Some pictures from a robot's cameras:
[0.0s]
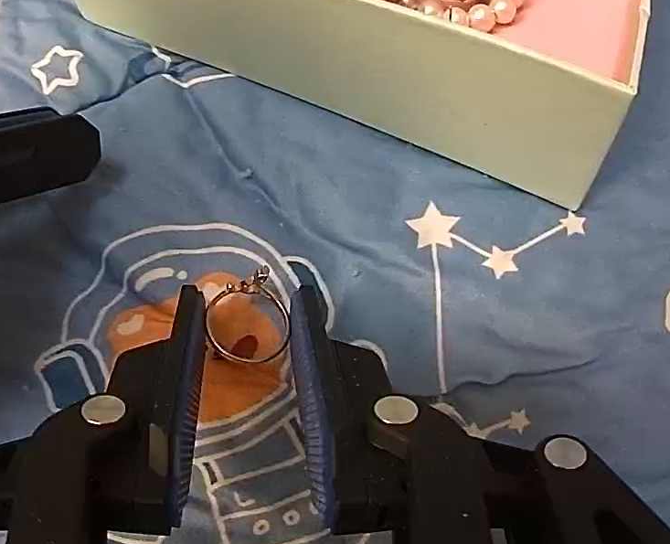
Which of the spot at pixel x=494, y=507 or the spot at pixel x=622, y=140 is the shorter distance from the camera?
The spot at pixel x=494, y=507
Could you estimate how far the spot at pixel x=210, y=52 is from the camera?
~169 millimetres
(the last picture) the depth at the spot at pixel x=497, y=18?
~173 millimetres
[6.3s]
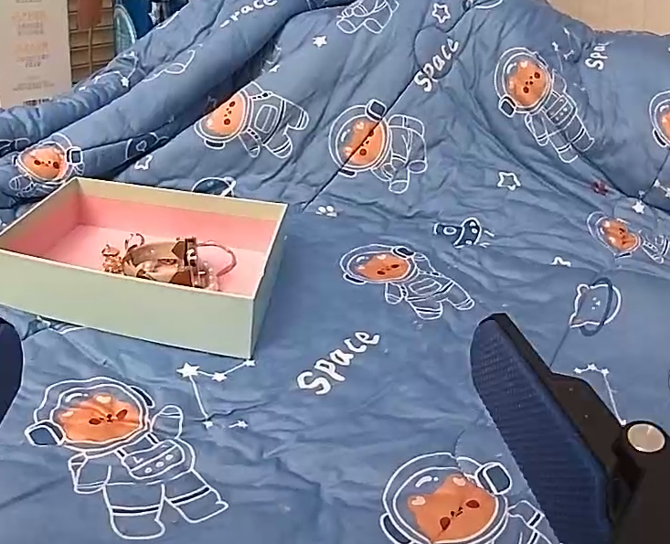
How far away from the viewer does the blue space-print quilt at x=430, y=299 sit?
~436 millimetres
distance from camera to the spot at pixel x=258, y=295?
~354 millimetres
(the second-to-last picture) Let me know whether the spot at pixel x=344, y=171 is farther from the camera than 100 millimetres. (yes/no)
Yes
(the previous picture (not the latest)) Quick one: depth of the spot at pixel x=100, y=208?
~156 millimetres
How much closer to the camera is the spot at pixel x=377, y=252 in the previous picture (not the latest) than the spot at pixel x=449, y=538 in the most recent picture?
109 millimetres
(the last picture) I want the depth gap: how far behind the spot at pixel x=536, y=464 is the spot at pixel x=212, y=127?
~461 millimetres
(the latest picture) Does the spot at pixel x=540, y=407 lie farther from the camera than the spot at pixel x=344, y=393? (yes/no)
No
